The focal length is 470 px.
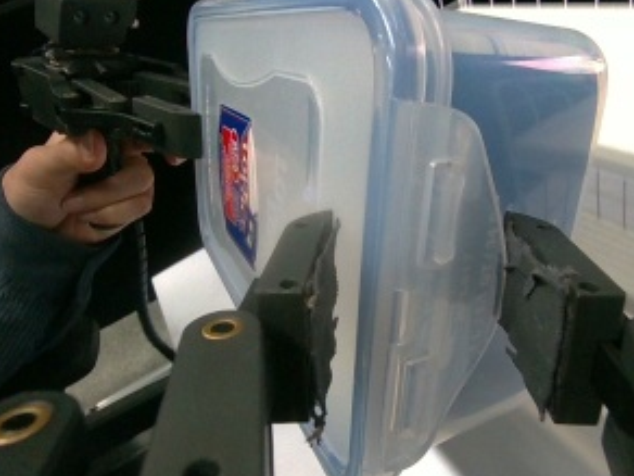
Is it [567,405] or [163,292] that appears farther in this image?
[163,292]

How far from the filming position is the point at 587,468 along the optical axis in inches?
10.24

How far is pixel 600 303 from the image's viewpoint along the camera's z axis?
6.9 centimetres

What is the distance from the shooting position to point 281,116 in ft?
0.496

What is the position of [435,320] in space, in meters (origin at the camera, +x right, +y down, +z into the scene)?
(0.025, 0.018, 0.098)

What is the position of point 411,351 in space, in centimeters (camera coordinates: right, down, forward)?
(2.0, 2.4, 9.9)

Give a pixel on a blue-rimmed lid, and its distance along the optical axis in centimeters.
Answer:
(292, 146), 14.3 centimeters

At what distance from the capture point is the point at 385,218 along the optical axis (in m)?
0.091

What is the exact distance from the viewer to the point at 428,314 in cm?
9.7

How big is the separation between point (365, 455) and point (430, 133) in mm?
72

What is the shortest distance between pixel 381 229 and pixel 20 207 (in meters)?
0.321

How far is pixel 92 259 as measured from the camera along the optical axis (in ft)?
1.259

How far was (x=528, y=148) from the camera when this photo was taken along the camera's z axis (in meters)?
0.113

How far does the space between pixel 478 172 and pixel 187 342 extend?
63 mm

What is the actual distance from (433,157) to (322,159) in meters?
0.035

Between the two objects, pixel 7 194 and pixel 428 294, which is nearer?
pixel 428 294

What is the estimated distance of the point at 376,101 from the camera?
0.086 m

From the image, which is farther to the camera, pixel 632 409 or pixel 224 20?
pixel 224 20
